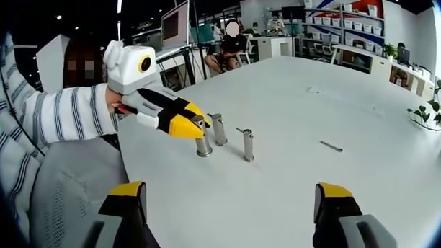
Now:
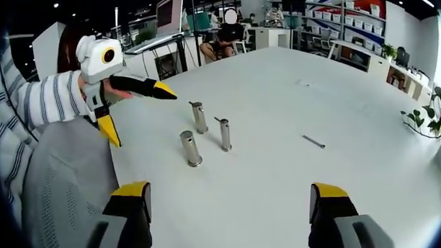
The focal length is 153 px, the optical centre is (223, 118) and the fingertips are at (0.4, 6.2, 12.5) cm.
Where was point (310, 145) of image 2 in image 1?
[327, 150]
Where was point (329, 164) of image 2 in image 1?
[347, 167]
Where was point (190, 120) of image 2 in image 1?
[209, 132]
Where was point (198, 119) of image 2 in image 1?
[217, 131]
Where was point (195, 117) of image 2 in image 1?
[214, 129]
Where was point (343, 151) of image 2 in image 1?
[358, 153]
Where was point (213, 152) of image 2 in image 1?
[235, 163]
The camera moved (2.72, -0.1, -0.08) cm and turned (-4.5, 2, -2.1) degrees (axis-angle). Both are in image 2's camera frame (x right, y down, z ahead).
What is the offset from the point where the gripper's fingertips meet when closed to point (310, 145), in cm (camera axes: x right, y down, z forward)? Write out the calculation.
In image 1: (327, 150)
Lens distortion: too large to triangulate
Depth by eye ≈ 25.5 cm
Right of the camera ≈ 16.6 cm
Down from the camera ≈ 5.3 cm
From the fingertips = (right, down, depth) − fingertips = (16.6, 5.3, 25.5) − (0.4, 6.2, 12.5) = (16.2, -0.9, 13.0) cm
Between the fingers? no
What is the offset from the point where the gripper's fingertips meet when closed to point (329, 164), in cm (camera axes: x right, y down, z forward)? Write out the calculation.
In image 1: (347, 167)
Lens distortion: too large to triangulate
Depth by eye ≈ 21.3 cm
Right of the camera ≈ 18.8 cm
Down from the camera ≈ 8.2 cm
From the fingertips = (right, down, depth) − fingertips = (18.8, 8.2, 21.3) − (0.4, 6.2, 12.5) = (18.4, 2.0, 8.8) cm
Between the fingers? no
